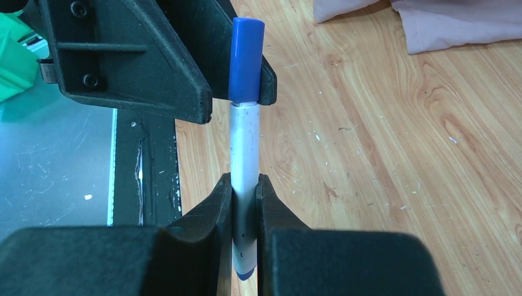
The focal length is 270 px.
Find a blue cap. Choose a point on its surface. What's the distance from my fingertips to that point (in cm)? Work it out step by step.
Where the fingertips would meet: at (247, 181), depth ≈ 14.9 cm
Blue cap: at (247, 27), depth ≈ 9.5 cm
Forward = object depth - fingertip depth = 9.5 - 14.9 = -5.4 cm
Right of the fingertips ≈ 0.2 cm
Down from the fingertips ≈ -6.2 cm
Distance = √(forward² + right² + down²) = √((-5.4)² + 0.2² + (-6.2)²) = 8.2 cm
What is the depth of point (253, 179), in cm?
11.6
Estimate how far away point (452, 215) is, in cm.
27.0
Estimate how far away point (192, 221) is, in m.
0.082
